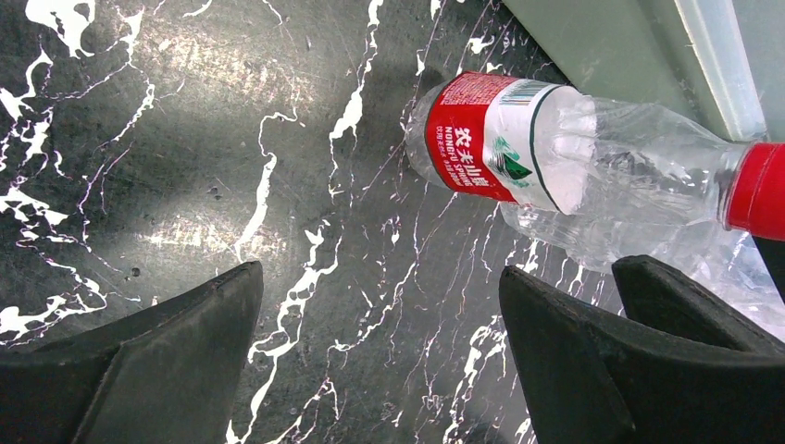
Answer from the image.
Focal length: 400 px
end effector lateral offset to the red cap - right: 5.1 inches
the red label left-right relation to gripper - right
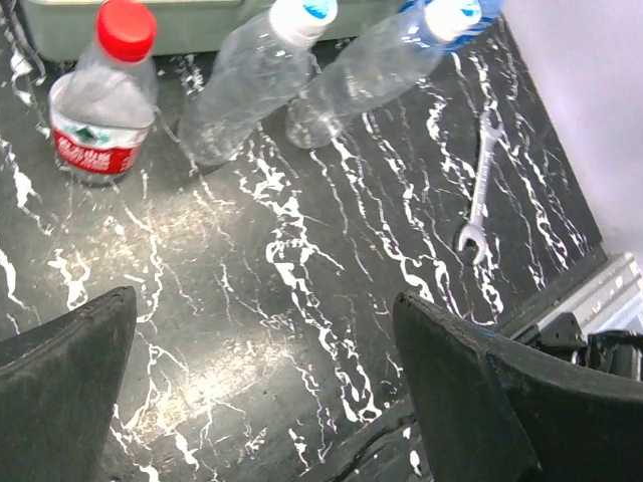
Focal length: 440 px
end effector lateral offset to the red label - left: 5.1 inches
the red cap left-right relation to gripper - left
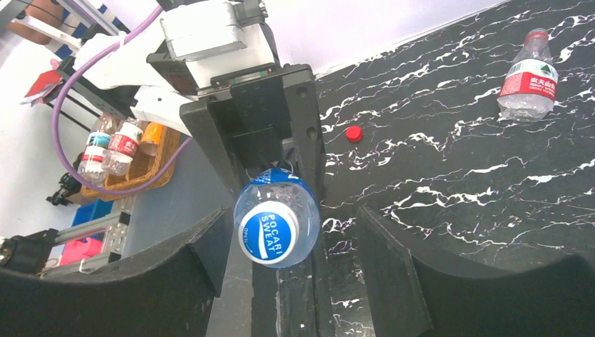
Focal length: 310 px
end effector lateral offset to the blue cap - left: 0.5 inches
